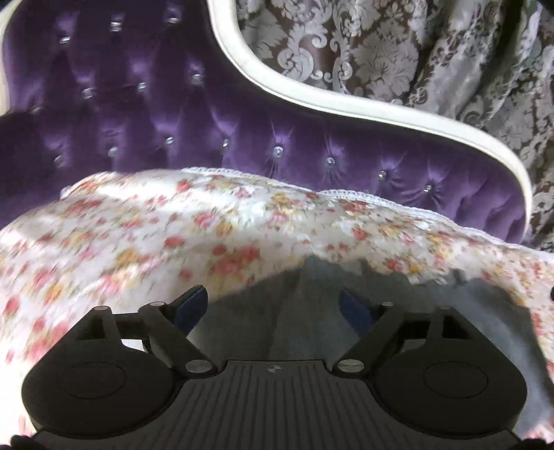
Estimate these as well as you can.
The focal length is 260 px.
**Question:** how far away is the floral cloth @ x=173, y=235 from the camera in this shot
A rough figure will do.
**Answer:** 11 in.

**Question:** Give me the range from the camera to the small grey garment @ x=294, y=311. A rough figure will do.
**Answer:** 8 in.

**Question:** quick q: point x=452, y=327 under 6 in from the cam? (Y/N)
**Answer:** Y.

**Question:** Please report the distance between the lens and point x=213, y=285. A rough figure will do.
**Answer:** 9 in.

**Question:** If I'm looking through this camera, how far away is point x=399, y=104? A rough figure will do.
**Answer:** 15 in.

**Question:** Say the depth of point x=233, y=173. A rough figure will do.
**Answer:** 16 in.

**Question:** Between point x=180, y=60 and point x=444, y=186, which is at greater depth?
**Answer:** Point x=444, y=186.

